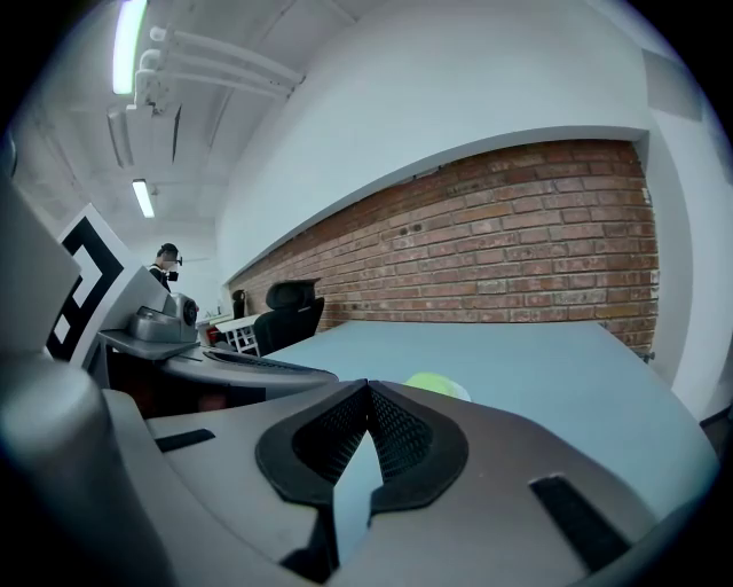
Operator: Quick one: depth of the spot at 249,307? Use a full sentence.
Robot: The distance between the camera and the spot at 249,307 comes out to 247.5 centimeters.
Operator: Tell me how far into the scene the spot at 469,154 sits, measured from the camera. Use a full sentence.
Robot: The estimated depth of the spot at 469,154 from the camera is 47.4 centimeters.
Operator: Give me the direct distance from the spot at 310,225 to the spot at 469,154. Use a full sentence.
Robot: The spot at 310,225 and the spot at 469,154 are 96.4 centimeters apart.
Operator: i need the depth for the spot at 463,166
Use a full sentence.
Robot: Measured from the camera, the spot at 463,166 is 54.3 centimeters away.
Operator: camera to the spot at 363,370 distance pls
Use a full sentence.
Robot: The estimated depth of the spot at 363,370 from the camera is 45.3 centimeters.
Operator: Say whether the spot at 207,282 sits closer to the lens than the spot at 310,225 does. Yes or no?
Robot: no
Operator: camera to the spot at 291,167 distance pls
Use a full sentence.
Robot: The spot at 291,167 has a depth from the camera of 99.5 centimeters.
